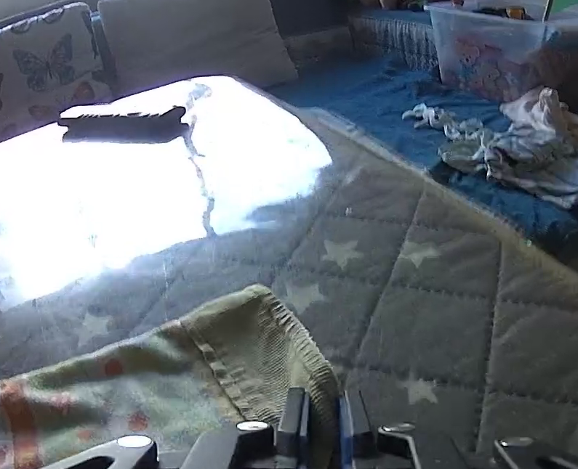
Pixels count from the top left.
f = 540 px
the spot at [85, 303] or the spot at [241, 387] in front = the spot at [241, 387]
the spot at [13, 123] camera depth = 158 centimeters
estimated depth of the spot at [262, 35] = 182 centimeters
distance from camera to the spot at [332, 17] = 198 centimeters
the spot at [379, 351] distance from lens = 21 centimeters
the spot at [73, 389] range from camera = 20 centimeters
